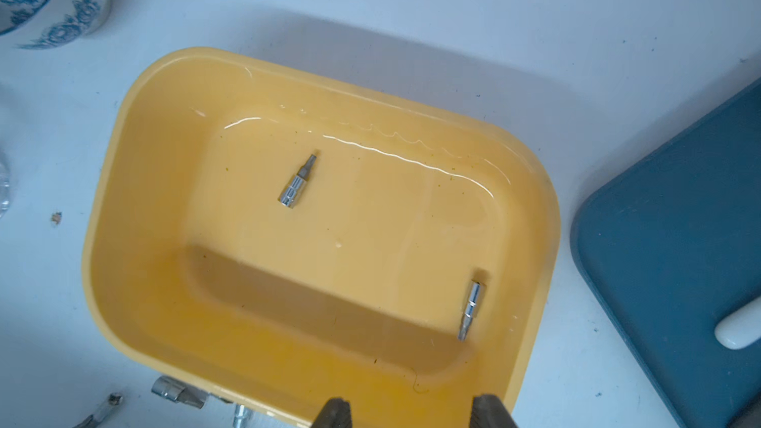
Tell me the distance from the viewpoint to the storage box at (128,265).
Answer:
It's about 0.223 m away.
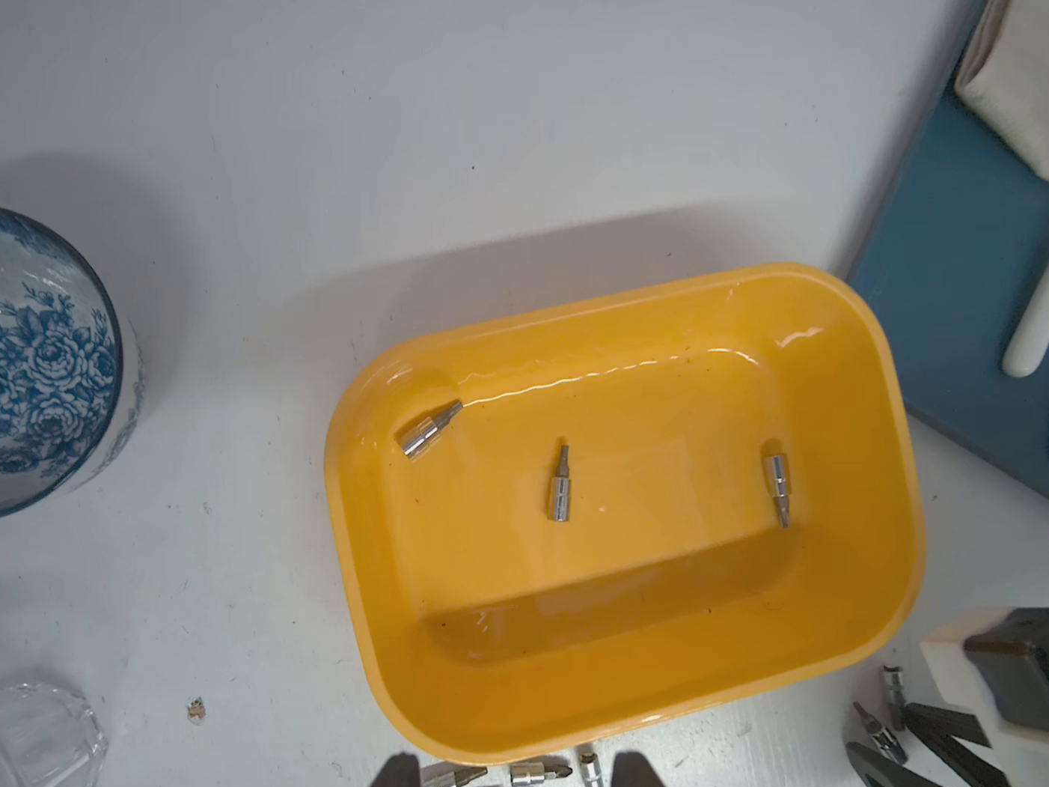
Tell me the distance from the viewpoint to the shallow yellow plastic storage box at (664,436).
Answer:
It's about 0.277 m away.
